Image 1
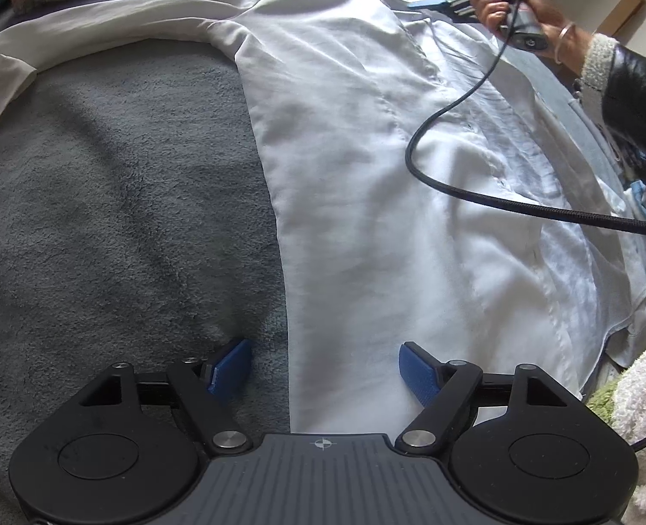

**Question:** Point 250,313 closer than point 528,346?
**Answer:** yes

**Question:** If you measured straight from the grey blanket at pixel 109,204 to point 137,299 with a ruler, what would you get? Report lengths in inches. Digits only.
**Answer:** 2.1

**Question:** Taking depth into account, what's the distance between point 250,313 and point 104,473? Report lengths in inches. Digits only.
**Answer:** 3.9

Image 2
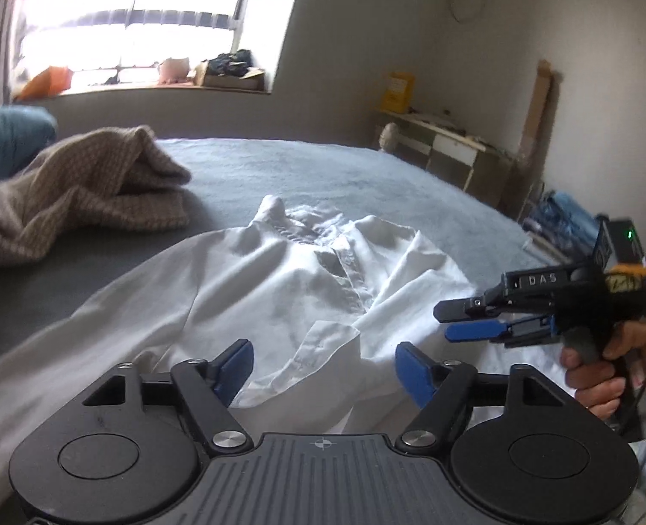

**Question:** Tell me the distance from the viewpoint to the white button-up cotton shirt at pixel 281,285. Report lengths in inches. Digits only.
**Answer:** 13.3

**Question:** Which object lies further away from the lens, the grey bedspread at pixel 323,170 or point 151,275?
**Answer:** grey bedspread at pixel 323,170

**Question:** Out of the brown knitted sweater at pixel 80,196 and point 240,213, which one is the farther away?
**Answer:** point 240,213

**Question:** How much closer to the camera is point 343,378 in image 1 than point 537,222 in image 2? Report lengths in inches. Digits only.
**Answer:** 20.1

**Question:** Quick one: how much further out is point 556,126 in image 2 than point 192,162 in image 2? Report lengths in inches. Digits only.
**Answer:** 27.4

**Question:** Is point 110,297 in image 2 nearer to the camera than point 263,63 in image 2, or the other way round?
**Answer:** point 110,297 in image 2

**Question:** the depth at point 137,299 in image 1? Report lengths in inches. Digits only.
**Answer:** 4.9

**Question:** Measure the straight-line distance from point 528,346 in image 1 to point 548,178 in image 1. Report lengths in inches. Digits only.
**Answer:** 8.1

